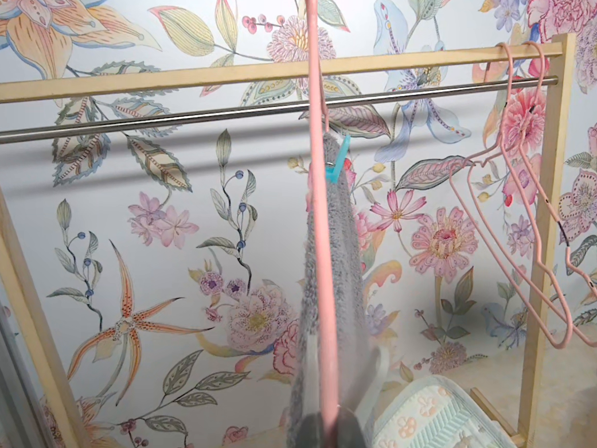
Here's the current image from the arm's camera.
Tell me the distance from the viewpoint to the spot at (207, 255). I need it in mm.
about 618 millimetres

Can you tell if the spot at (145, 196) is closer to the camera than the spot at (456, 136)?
yes

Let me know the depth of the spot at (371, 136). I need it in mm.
about 629 millimetres

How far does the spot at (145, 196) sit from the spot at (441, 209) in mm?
about 500 millimetres

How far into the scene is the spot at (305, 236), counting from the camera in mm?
about 651 millimetres

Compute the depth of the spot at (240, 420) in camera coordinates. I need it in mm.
about 717 millimetres

